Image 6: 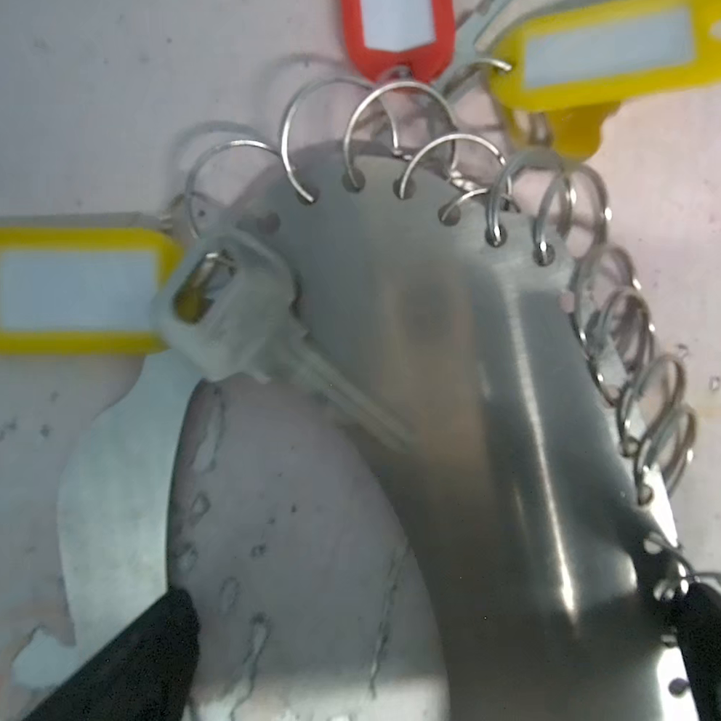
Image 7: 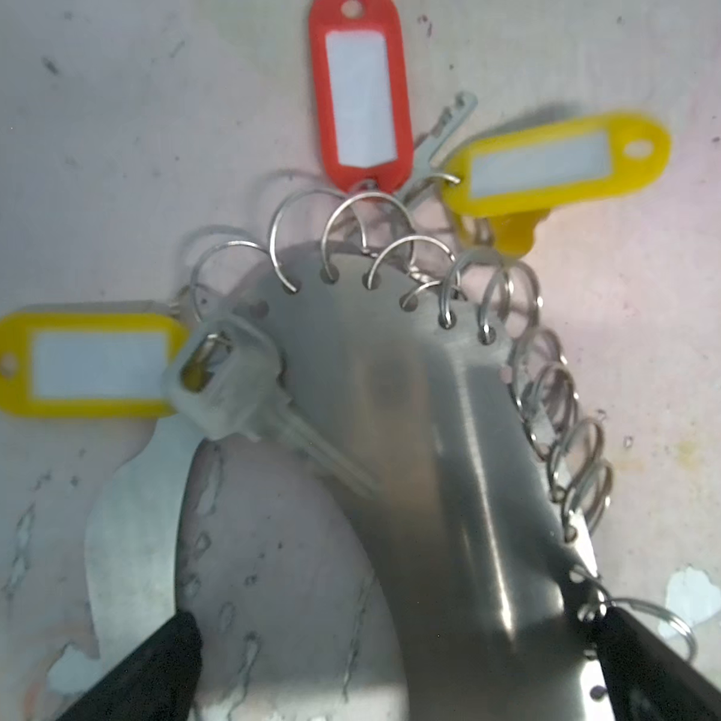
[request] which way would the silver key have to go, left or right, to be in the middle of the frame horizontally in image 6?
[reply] Right
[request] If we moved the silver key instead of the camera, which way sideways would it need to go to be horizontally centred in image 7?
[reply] Right
